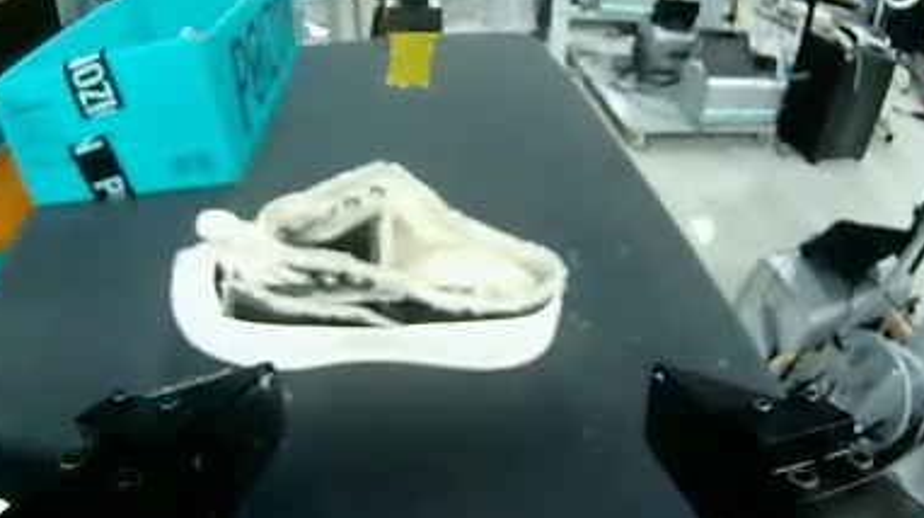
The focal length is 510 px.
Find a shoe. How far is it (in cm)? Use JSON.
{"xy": [482, 313], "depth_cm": 29.1}
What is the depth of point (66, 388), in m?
0.272
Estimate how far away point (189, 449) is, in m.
0.064
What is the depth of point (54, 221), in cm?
42.7
